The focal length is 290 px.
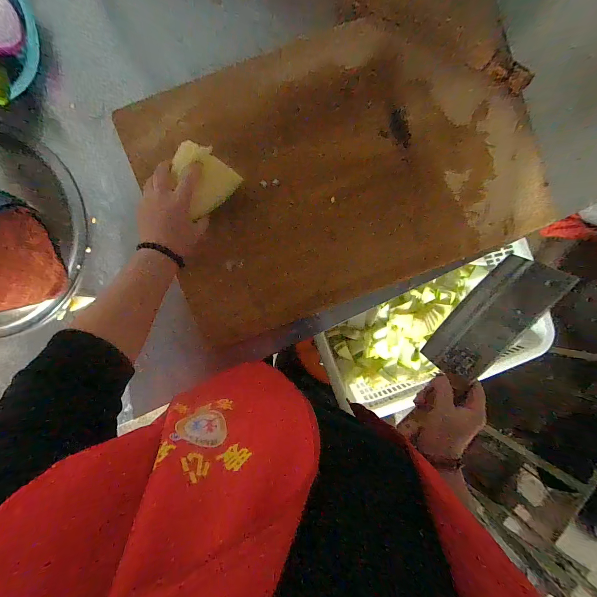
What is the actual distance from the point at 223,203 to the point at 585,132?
967 mm

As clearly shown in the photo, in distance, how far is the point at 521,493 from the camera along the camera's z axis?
1.097m

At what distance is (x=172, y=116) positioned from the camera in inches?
19.07

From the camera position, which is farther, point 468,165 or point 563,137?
point 563,137

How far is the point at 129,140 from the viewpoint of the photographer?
0.479 metres

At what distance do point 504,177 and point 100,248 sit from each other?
2.359 ft

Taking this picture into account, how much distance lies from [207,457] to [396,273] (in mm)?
447

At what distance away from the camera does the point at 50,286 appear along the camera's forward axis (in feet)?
1.598

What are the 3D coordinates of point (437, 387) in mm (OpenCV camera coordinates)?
(192, 125, 404)

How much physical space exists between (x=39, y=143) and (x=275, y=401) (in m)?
0.601

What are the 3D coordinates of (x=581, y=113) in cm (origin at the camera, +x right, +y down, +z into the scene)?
(72.3, -46.8, 79.0)

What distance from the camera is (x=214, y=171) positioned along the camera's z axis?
0.453m

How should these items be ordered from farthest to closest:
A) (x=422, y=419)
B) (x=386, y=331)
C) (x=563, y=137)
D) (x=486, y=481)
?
(x=486, y=481) → (x=563, y=137) → (x=386, y=331) → (x=422, y=419)

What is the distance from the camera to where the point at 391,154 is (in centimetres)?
51.9

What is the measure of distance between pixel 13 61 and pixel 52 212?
0.772 ft

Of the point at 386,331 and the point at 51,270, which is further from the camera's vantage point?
the point at 386,331

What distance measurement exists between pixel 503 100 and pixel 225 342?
0.624 m

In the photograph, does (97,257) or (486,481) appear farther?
(486,481)

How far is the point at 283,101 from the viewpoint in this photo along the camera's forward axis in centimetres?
50.6

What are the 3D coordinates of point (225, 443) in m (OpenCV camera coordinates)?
(-0.052, 0.105, 0.205)

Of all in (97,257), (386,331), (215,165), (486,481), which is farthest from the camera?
(486,481)

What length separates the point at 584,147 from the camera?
0.809 metres

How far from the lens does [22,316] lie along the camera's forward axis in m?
0.488
